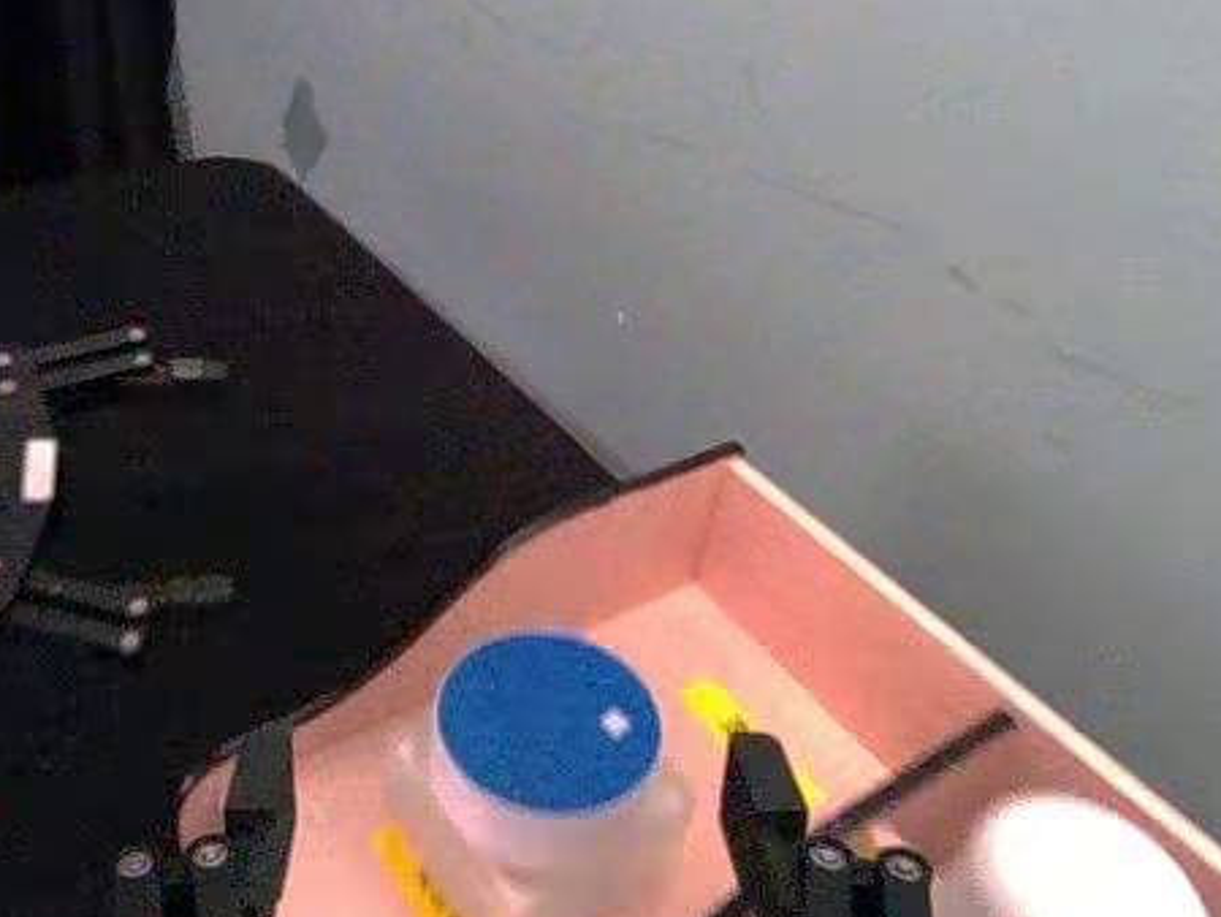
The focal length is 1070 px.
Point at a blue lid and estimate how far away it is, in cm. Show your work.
Pixel: (549, 720)
Endpoints: (438, 724), (657, 724)
Size in pixels = 657 - 438 = 219 px
Physical size: about 5.1 cm
Depth = focal length * physical size / size in pixels = 1070 * 5.1 / 219 = 24.9 cm
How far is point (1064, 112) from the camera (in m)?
0.305
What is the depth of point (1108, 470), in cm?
32.7
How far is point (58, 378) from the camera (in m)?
0.336
